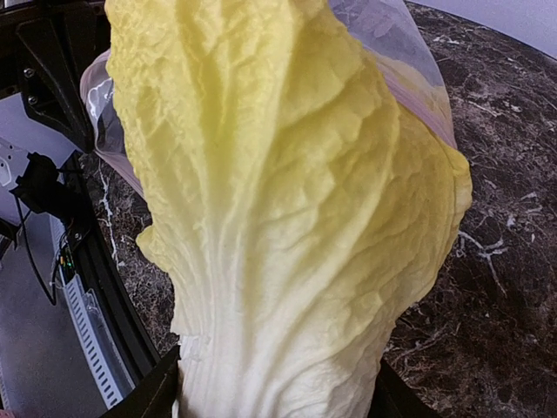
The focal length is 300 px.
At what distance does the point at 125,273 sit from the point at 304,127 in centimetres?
41.1

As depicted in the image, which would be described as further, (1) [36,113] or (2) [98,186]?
(2) [98,186]

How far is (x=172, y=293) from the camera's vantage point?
1.130ft

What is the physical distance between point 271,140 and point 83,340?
47.2cm

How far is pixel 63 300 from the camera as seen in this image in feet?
1.357

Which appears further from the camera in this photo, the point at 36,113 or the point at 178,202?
the point at 36,113

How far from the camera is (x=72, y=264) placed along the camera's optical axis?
44.3 cm

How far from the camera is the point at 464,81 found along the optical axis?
0.325 meters

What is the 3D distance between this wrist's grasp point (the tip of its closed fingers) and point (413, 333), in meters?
0.201

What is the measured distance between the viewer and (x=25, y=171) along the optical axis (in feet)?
1.222

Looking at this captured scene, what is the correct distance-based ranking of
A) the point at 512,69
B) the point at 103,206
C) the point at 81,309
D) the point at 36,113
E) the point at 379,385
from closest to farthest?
1. the point at 379,385
2. the point at 36,113
3. the point at 512,69
4. the point at 81,309
5. the point at 103,206

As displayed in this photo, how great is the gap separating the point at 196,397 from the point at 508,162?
364 mm

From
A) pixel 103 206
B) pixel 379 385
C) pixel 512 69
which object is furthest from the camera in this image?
pixel 103 206

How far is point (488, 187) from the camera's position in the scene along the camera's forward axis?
261 millimetres

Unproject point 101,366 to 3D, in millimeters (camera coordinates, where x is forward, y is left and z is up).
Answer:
(331, 236, -219)

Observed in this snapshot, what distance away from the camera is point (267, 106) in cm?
5.0

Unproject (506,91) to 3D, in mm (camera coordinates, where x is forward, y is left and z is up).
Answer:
(293, -319, 159)

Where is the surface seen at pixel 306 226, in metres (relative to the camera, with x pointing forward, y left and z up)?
(0.053, -0.006, -0.003)

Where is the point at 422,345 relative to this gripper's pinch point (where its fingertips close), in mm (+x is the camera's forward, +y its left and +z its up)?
(132, -137, -70)

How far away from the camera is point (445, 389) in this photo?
20.0 cm

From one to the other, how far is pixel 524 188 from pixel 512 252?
3.03 inches

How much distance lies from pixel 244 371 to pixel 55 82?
14.5 cm

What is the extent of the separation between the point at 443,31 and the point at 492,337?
454 millimetres

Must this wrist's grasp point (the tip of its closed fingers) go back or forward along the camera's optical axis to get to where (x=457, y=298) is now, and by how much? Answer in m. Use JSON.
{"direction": "forward", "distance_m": 0.138}

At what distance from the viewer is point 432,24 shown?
0.390m

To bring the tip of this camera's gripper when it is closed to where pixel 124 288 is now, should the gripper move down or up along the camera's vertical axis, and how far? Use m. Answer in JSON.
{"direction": "down", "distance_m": 0.060}

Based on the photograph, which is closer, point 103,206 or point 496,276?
point 496,276
